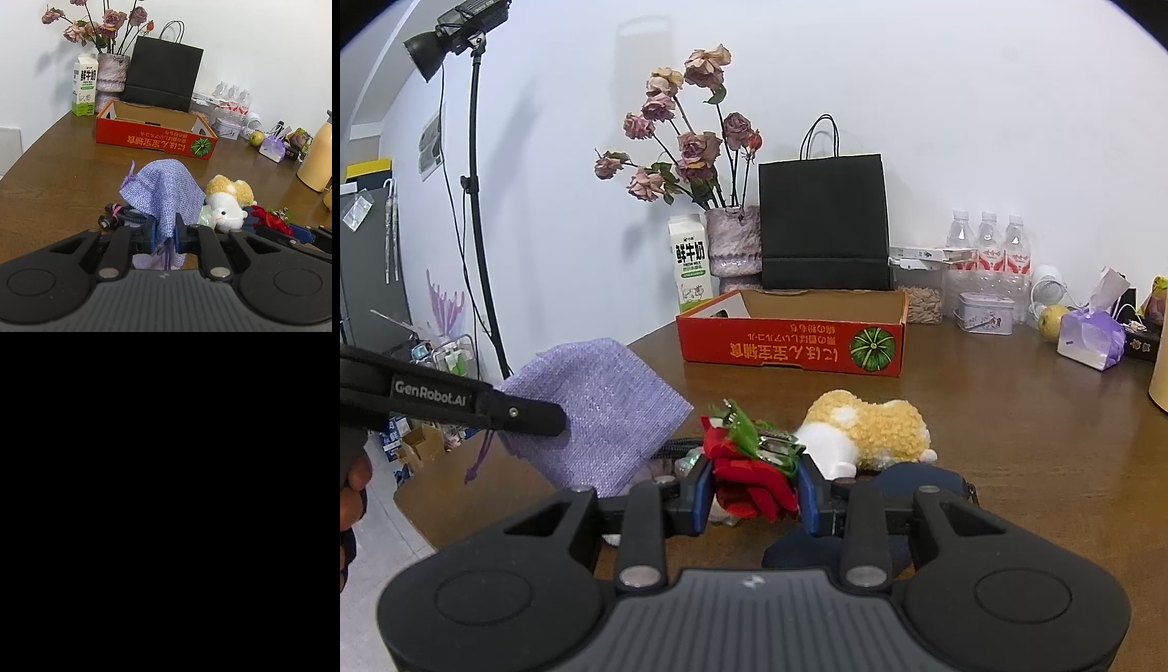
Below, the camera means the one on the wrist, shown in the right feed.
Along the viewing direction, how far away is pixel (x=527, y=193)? It's roughly 42.0 inches from the lens.
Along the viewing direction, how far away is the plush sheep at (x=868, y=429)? It's roughly 10.9 inches from the lens.
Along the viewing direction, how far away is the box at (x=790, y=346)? It's roughly 20.2 inches from the lens.
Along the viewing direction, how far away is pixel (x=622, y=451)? It's roughly 8.5 inches from the lens.
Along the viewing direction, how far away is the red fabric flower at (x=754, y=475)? It's roughly 4.9 inches from the lens.
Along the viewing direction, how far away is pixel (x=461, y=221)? It's roughly 49.8 inches from the lens.
